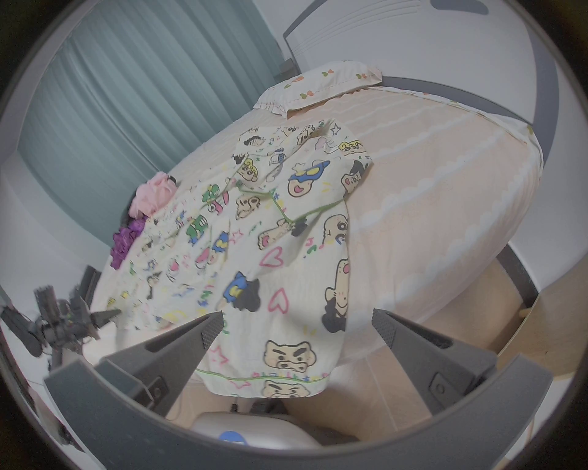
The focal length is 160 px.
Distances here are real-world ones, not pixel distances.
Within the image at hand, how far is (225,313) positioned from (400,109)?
474 millimetres

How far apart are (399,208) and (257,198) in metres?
0.180

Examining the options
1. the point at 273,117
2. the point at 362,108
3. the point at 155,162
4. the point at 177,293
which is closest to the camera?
the point at 177,293

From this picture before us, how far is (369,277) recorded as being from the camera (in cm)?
11.7

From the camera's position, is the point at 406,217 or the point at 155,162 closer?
the point at 406,217

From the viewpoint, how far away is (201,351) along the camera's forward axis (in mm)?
62

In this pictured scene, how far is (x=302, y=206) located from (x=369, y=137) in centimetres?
19.0

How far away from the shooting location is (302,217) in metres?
0.154

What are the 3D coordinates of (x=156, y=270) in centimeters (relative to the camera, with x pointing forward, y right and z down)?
(24.7, -27.1, 6.9)

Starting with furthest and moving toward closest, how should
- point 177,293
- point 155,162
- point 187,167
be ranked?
1. point 155,162
2. point 187,167
3. point 177,293

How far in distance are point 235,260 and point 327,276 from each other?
0.101 m

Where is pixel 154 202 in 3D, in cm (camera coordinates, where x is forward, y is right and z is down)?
(43.9, -49.0, -11.5)

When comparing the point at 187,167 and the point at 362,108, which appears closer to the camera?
the point at 362,108

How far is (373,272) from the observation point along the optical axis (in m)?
0.119

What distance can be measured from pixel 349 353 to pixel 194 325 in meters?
0.119

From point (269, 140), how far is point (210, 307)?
0.345 m

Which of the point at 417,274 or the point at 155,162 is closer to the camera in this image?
the point at 417,274

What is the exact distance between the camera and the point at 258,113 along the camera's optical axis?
2.380 feet

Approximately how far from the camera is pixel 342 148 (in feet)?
0.681

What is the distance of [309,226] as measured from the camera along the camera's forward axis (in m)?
0.147

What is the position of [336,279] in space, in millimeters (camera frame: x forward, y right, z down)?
(123, 34, 36)

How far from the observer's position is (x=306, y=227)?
0.482ft

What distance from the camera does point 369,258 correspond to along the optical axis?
0.412ft
